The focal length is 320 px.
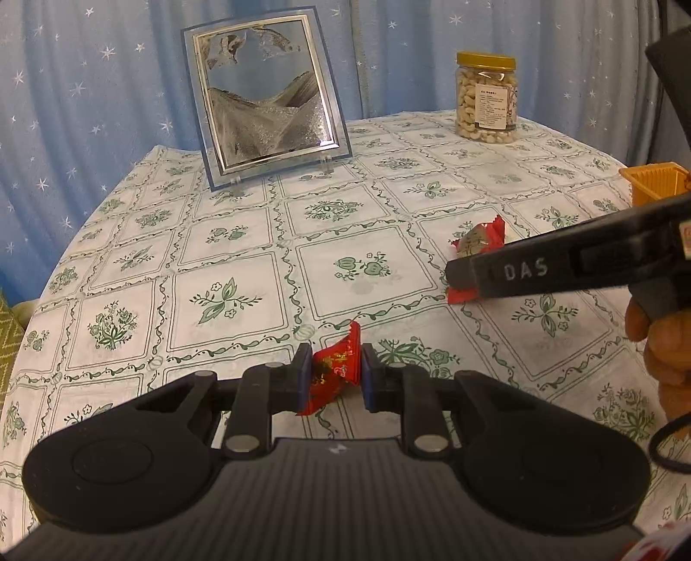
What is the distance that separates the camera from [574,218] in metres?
0.251

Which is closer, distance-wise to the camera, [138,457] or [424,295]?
[138,457]

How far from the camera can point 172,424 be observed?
62mm

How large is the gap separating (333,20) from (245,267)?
0.509 meters

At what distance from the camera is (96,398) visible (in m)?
0.155

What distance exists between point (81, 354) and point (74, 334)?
1.13 inches

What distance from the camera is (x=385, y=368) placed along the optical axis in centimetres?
10.7

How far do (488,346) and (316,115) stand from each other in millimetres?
310

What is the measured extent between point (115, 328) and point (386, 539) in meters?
0.242

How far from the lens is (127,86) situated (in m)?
0.445

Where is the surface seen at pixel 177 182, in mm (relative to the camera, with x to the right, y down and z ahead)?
(-225, -128, 404)

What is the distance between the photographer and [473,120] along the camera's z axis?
1.357 ft

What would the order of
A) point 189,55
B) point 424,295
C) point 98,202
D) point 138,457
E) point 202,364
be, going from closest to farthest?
point 138,457 → point 202,364 → point 424,295 → point 189,55 → point 98,202

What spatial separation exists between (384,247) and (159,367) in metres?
0.179

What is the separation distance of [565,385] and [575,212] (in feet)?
0.683

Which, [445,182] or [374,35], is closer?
[445,182]

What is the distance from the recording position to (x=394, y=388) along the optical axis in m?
0.097

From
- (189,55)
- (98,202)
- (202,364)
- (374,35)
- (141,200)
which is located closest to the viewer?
(202,364)

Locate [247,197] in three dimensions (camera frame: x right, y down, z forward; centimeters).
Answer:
(-9.7, -8.1, 33.1)

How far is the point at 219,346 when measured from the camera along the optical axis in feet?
0.609

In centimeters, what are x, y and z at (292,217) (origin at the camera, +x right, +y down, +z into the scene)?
(-4.1, -5.1, 28.9)

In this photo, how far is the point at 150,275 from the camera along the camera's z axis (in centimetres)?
24.4

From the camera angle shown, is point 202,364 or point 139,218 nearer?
point 202,364
